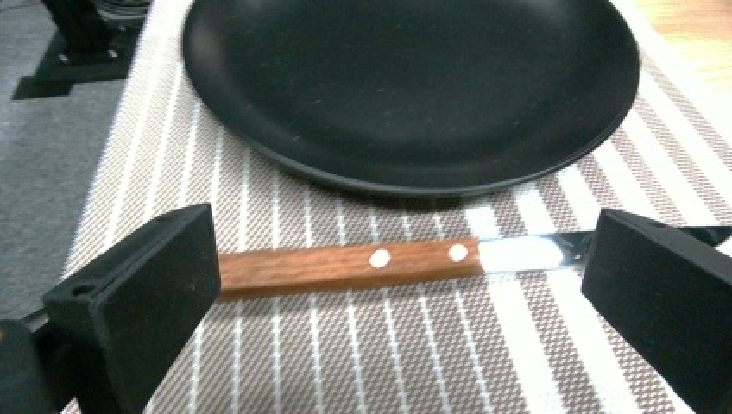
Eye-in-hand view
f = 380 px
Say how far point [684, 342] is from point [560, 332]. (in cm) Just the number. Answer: 6.5
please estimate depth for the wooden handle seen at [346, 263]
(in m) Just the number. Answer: 0.129
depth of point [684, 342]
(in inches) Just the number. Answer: 2.6
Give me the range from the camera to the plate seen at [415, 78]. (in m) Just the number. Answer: 0.190
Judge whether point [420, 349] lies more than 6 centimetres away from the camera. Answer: yes
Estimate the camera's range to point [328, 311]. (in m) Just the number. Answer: 0.132
